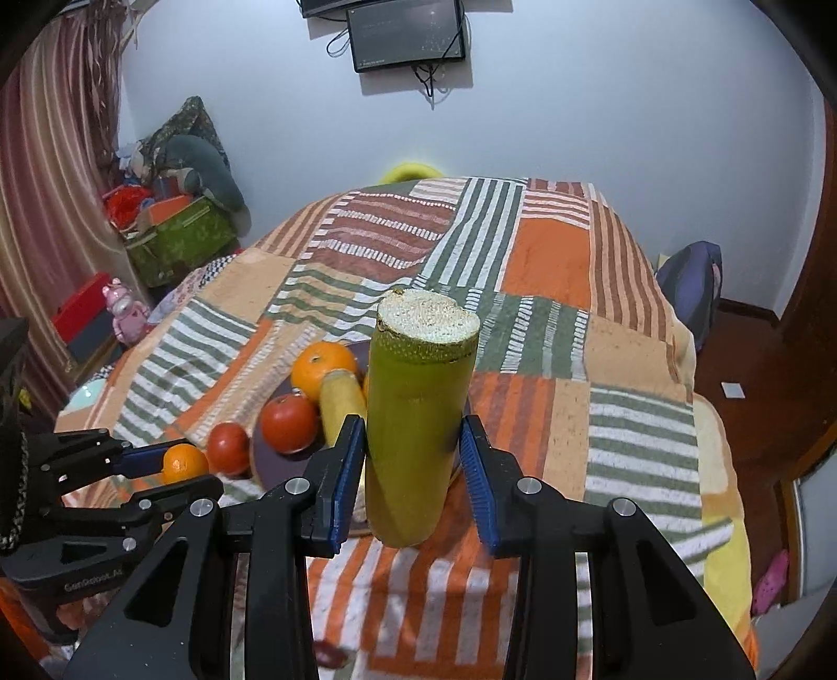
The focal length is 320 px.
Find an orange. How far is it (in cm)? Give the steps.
Pixel: (320, 357)
Edge pixels: (295, 387), (348, 348)
Apparent span = sqrt((348 - 295)^2 + (387 - 348)^2) = 66 px
Actual span ≈ 5.8 cm
Depth = focal length * actual span / apparent span = 320 * 5.8 / 66 = 28.1 cm
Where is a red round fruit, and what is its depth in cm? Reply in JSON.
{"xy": [289, 421], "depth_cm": 23.7}
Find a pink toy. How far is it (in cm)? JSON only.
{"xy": [135, 331], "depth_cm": 71.5}
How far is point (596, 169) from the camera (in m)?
0.927
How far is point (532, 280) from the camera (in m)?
0.374
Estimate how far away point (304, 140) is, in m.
1.102
